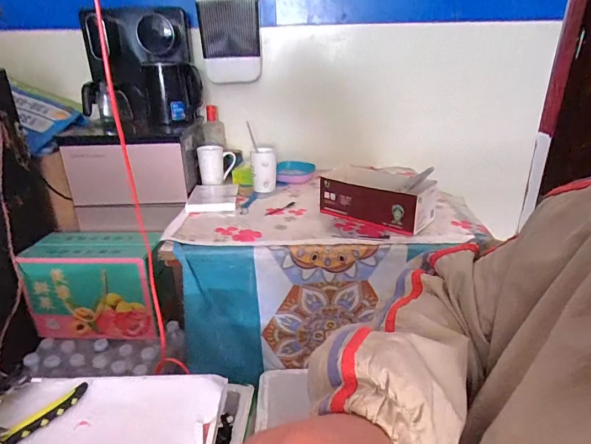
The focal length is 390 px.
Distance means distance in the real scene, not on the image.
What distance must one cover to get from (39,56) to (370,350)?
1.293m

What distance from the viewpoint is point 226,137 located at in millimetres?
1250

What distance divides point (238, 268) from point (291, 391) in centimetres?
32.1

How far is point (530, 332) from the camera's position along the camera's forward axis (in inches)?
9.87

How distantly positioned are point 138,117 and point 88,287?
1.589 feet

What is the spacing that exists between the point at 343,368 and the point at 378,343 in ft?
0.099

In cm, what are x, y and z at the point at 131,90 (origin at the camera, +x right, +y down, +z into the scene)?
(-45.9, -36.8, 108.3)

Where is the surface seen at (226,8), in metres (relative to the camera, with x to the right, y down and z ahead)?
(-0.176, -0.543, 0.984)

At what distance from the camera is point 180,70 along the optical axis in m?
1.036

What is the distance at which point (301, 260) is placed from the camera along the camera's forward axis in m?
0.802

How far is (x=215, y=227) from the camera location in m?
0.895

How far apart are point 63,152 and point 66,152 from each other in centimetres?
1.1

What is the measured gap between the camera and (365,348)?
0.876ft

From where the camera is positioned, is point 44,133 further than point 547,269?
Yes

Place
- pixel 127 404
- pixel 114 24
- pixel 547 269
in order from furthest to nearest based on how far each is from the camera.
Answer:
pixel 114 24, pixel 127 404, pixel 547 269

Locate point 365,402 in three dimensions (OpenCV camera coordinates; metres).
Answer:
(0.042, 0.109, 0.233)

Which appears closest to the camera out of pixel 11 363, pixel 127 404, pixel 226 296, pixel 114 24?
pixel 127 404

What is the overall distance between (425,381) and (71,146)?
1.051 m

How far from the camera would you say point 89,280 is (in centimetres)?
93.1

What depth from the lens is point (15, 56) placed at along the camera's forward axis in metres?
1.138

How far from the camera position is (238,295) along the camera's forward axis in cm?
83.3

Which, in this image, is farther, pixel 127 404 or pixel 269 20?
pixel 269 20

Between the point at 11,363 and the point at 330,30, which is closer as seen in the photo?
the point at 11,363
